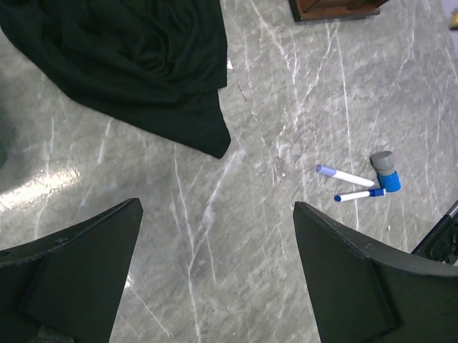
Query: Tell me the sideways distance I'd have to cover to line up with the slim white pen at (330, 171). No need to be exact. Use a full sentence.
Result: The left/right gap between the gripper fingers and the slim white pen at (330, 171) measures 154 mm right.
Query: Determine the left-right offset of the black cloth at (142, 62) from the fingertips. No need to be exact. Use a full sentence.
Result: Relative to the jaws, the side-to-side position of the black cloth is 81 mm left.
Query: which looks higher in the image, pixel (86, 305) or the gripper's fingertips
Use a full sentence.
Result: The gripper's fingertips are higher in the image.
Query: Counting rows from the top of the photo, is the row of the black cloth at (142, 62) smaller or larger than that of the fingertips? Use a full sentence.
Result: The row number is smaller for the black cloth at (142, 62).
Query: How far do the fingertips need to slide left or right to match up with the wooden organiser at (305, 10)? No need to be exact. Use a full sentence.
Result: The off-center distance of the wooden organiser from the gripper centerline is 112 mm right.
